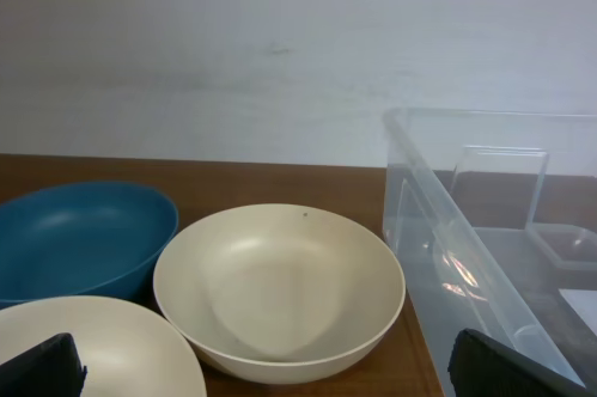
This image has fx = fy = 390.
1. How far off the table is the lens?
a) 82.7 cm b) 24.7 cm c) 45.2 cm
b
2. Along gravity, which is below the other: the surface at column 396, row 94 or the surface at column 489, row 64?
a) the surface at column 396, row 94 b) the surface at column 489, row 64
a
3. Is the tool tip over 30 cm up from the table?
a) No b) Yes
a
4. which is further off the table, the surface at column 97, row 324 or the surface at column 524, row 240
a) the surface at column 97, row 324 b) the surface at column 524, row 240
a
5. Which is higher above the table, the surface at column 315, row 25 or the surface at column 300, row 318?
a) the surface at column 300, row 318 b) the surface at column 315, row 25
b
